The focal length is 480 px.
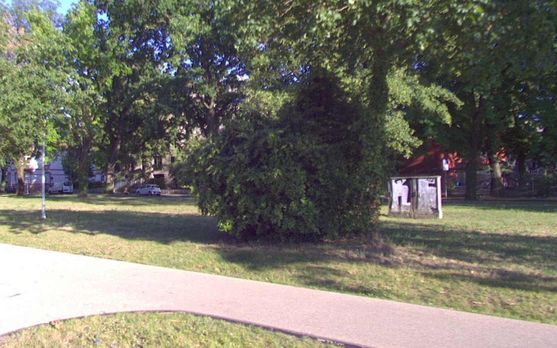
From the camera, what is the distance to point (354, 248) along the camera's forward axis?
8.27 meters

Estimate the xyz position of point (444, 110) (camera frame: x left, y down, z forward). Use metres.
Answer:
(-6.07, -2.28, 18.88)

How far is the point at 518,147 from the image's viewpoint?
48.5 m

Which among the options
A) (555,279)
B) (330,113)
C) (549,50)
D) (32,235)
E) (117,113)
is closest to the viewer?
(555,279)

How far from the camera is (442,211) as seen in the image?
15.5 metres

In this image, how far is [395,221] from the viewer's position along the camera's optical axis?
14.2 metres

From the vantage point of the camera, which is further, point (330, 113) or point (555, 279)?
point (330, 113)

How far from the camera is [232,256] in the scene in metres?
8.45

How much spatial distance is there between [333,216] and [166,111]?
2141cm

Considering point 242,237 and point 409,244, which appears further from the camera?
point 242,237

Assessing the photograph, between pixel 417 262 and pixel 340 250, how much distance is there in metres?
1.25

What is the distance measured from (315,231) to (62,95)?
1146cm

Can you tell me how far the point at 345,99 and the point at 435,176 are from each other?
638cm

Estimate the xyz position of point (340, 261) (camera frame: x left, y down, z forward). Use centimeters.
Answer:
(-95, 132, 760)

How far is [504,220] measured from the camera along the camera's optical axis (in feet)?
46.1

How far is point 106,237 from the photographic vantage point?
11089 mm

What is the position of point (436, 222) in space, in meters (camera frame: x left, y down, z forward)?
(-4.25, 1.32, 13.78)

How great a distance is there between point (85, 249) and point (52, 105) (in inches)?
295

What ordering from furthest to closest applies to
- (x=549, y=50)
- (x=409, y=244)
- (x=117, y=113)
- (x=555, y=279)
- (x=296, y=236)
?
(x=117, y=113) → (x=296, y=236) → (x=409, y=244) → (x=549, y=50) → (x=555, y=279)

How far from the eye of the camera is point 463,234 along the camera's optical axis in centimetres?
1103

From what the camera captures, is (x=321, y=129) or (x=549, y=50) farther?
(x=321, y=129)

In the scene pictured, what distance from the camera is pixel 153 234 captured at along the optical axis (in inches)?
463

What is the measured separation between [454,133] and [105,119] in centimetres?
3334
